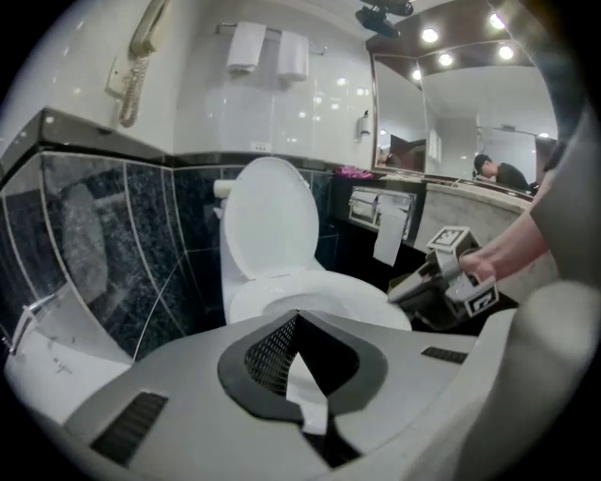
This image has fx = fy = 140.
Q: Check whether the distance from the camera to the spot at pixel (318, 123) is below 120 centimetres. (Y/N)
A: Y
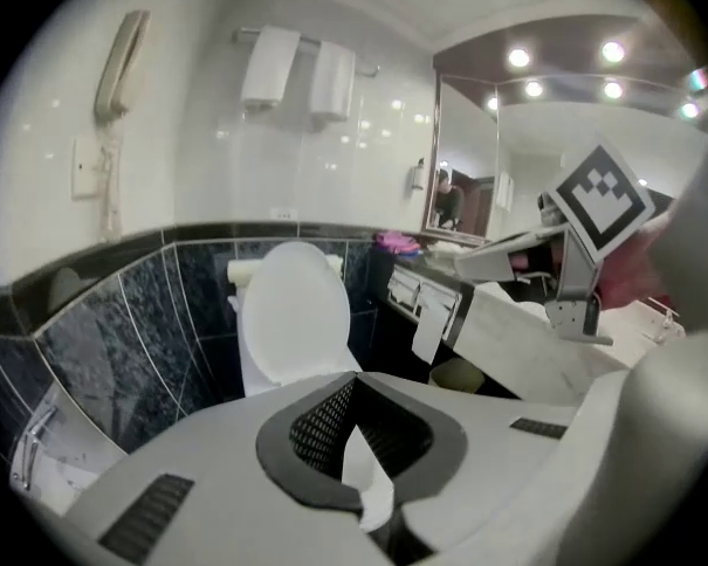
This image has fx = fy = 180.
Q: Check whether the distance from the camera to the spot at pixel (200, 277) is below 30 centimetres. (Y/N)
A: N
